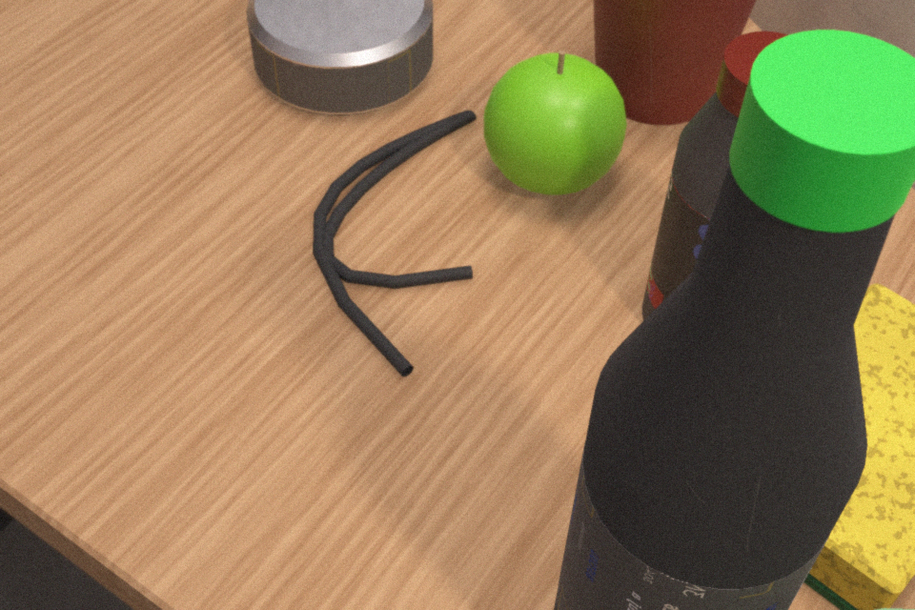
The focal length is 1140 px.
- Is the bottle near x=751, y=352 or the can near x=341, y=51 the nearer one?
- the bottle
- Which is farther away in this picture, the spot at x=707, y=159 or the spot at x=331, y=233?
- the spot at x=331, y=233
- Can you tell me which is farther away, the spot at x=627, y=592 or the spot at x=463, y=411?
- the spot at x=463, y=411
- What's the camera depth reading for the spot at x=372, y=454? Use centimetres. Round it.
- about 40cm
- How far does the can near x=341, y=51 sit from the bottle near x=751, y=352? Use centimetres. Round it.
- about 32cm
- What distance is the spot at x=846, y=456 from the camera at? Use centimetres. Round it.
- about 23cm
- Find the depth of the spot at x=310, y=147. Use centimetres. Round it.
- about 51cm
